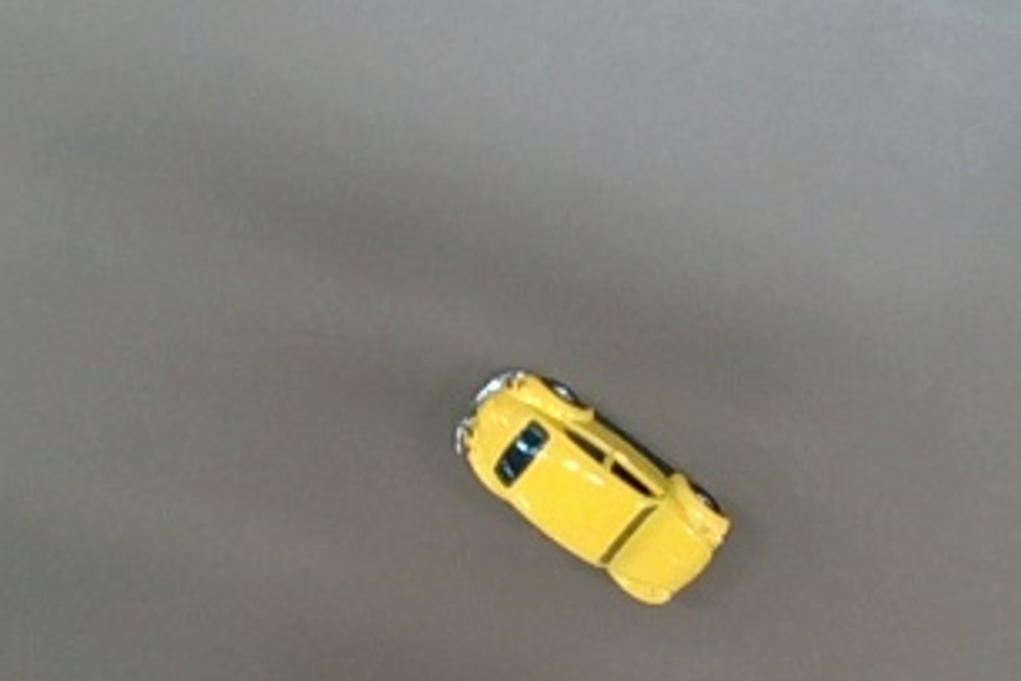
Is the car's width under 4 inches? Yep.
How long would the car be if I held it up to a ruler? Don't use digits. Four inches.
